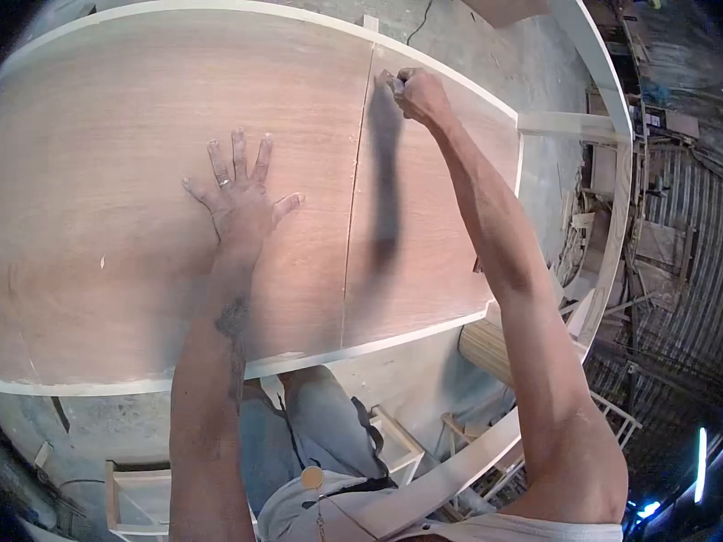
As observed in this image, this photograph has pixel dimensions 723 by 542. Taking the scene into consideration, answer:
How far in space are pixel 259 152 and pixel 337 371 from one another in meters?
1.257

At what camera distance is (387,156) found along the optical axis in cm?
45.8

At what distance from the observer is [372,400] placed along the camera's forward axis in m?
1.546

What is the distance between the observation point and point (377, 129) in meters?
0.427

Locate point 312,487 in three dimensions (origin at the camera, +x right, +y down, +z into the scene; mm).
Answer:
(-86, 361, 354)

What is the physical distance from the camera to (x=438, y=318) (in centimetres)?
65.0

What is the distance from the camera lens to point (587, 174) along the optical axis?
7.207 feet

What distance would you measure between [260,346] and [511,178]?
75.0 cm

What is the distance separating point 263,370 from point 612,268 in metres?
0.838

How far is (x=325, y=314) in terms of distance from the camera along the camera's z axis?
481mm

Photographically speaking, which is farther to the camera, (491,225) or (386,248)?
(386,248)

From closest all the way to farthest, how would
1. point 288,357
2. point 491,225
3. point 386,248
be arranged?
point 491,225
point 288,357
point 386,248

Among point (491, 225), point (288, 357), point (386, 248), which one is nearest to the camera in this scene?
point (491, 225)

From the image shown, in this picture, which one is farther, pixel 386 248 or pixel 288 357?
pixel 386 248

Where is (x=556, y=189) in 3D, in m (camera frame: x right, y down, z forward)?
(1.812, -0.779, 2.039)

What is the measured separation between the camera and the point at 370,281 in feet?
1.698

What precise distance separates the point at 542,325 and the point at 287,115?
16.58 inches

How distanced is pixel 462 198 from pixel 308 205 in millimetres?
225

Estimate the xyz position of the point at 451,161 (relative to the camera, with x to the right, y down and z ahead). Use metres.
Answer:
(0.108, -0.134, 0.307)

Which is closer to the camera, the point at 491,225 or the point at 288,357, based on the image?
the point at 491,225

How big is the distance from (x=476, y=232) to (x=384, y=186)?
0.232m

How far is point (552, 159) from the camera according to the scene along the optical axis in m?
1.935

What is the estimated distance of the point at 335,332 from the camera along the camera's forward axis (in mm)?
504
